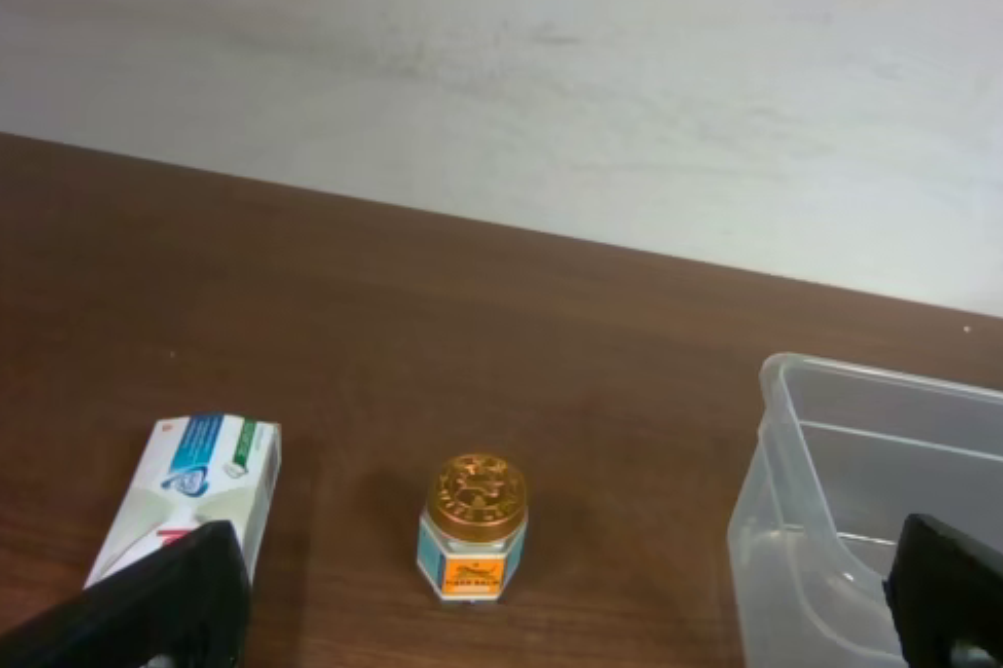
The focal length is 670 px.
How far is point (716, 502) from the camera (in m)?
0.355
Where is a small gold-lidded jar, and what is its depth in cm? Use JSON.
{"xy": [475, 512], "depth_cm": 25.4}
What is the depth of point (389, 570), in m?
0.281
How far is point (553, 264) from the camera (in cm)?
57.0
